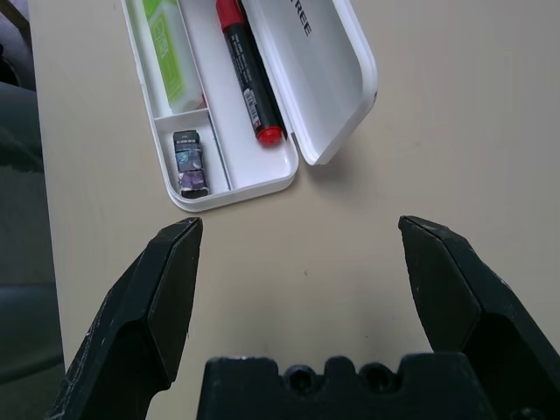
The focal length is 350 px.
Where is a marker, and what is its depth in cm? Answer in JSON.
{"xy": [236, 30], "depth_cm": 25.2}
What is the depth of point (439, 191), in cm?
24.6
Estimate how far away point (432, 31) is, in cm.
28.8
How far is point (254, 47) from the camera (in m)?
0.250
